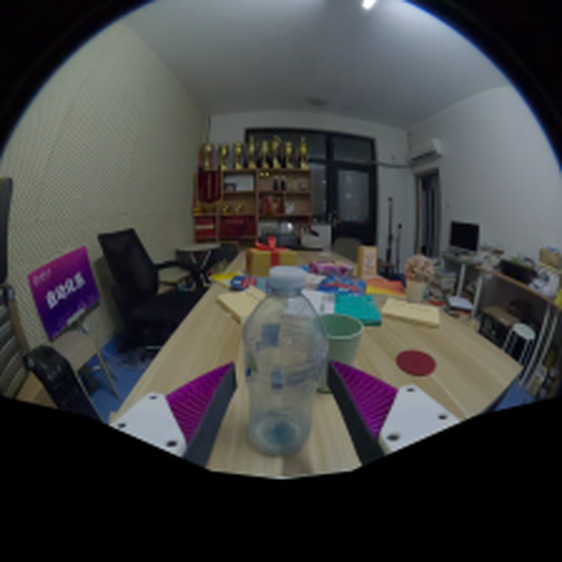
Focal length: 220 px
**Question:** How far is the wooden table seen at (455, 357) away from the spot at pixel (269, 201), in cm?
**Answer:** Straight line: 315.2 centimetres.

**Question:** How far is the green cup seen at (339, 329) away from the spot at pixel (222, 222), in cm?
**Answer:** Straight line: 318.6 centimetres.

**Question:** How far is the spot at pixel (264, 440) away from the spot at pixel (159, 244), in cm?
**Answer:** Straight line: 251.8 centimetres.

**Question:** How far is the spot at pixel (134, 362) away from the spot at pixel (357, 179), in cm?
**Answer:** Straight line: 388.8 centimetres.

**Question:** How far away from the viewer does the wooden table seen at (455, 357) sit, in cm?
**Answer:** I'd say 34.3 centimetres.

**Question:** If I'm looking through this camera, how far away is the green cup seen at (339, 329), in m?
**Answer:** Approximately 0.347 metres.

